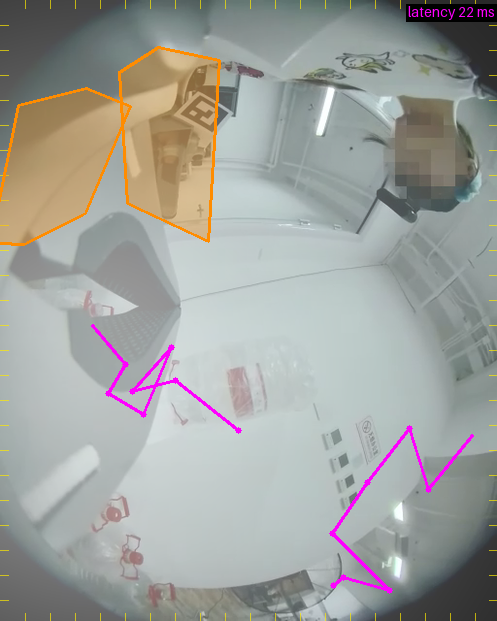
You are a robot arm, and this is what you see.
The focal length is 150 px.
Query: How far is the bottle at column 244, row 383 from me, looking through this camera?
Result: roughly 38.4 cm
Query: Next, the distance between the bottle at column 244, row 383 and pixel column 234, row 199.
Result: roughly 225.0 cm
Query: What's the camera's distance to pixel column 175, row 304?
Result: roughly 9.8 cm
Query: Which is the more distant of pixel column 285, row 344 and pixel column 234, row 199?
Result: pixel column 234, row 199
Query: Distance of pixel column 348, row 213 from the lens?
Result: roughly 207.5 cm
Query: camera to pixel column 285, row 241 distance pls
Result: roughly 97.2 cm
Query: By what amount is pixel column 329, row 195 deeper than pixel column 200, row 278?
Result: roughly 134.2 cm
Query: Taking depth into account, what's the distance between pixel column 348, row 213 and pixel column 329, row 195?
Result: roughly 57.3 cm
